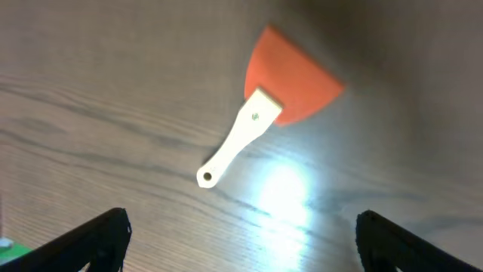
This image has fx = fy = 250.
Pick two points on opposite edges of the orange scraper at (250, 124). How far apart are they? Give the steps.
Physical size ≈ 18.2 cm
Opposite edges: (201, 186), (306, 56)
Size in the image = √((306 − 201)² + (186 − 56)²) = 167 px
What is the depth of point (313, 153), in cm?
25.9
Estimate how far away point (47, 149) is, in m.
0.361
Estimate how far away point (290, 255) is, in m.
0.287
